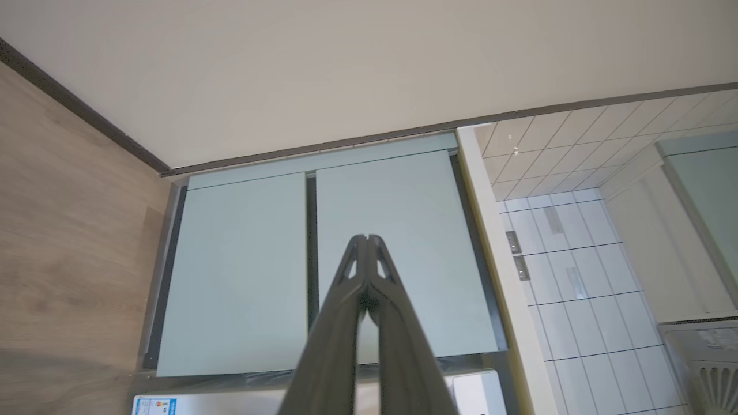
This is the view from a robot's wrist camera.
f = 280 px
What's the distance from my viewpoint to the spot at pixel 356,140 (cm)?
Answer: I'd say 76.1 cm.
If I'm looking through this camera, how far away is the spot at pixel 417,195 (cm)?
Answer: The camera is 69.3 cm from the spot at pixel 417,195.
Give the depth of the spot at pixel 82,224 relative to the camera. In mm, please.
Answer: Looks like 610 mm.
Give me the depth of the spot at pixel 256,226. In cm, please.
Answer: Close to 74.1 cm.
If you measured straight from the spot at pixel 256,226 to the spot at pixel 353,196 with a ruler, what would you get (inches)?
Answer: That's roughly 10.6 in.
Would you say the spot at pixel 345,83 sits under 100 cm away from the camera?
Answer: yes
